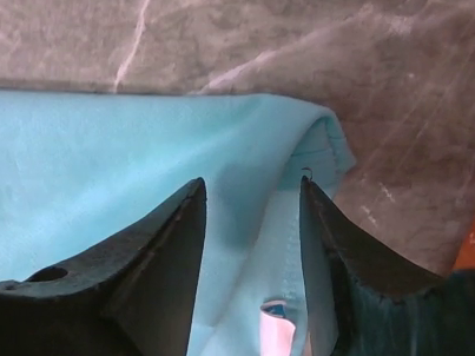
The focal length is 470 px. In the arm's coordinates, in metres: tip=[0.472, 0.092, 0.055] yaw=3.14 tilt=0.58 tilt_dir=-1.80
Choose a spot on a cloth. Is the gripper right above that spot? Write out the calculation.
Cloth: pixel (2, 183)
Where the gripper would land: (242, 158)
Error right in the picture ≈ -0.090 m
Error up in the picture ≈ -0.006 m
Picture right, in the arm's axes = (cos(yaw), sin(yaw)) = (cos(3.14), sin(3.14)) = (-1.000, 0.002)
Picture up, in the arm's axes = (-sin(yaw), cos(yaw)) = (-0.002, -1.000)
Move = error right × picture right + error up × picture up = -0.090 × (-1.000, 0.002) + (-0.006) × (-0.002, -1.000) = (0.090, 0.006) m
Target = tip + move = (0.472, 0.092) + (0.090, 0.006) = (0.562, 0.098) m
Distance to move = √(0.090² + 0.006²) = 0.090 m
Lined up (within 0.02 m)? 0.090 ≥ 0.02, so no
